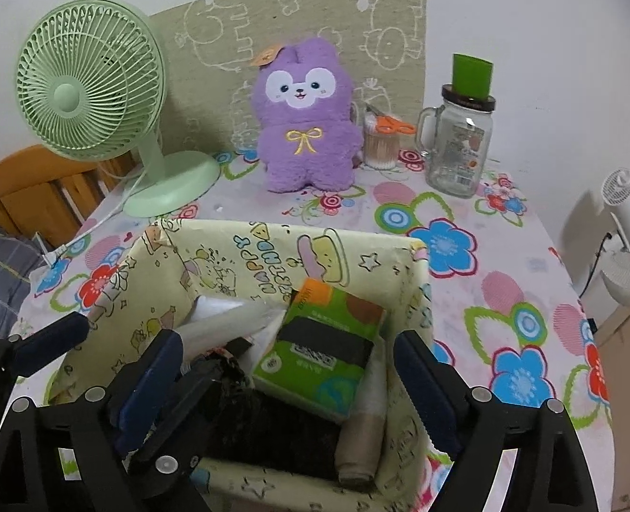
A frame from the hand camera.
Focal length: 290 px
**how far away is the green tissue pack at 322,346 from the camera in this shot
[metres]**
about 0.147 m

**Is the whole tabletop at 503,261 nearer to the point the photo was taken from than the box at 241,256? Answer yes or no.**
no

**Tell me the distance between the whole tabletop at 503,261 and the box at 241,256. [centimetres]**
about 27.6 cm

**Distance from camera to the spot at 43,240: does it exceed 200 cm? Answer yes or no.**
no

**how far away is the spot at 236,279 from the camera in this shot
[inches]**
about 8.5 in

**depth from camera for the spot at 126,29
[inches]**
about 6.9 in

